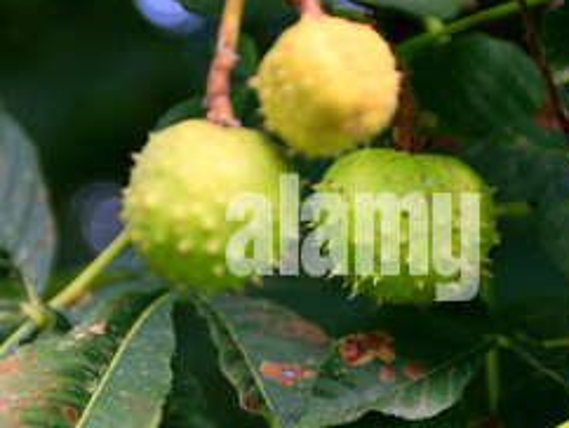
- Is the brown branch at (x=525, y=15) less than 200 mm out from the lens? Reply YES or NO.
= NO.
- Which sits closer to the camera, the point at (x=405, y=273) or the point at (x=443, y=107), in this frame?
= point at (x=405, y=273)
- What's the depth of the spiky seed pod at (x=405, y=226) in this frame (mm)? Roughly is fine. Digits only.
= 437
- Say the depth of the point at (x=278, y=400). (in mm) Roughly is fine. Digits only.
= 469
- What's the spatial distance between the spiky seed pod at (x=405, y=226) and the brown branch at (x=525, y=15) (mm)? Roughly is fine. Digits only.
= 75
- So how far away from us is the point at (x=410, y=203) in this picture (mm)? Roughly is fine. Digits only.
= 440
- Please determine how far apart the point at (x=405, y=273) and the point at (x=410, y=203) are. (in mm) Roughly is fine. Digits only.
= 19
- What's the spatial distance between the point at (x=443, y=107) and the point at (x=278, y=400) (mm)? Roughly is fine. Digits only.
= 130
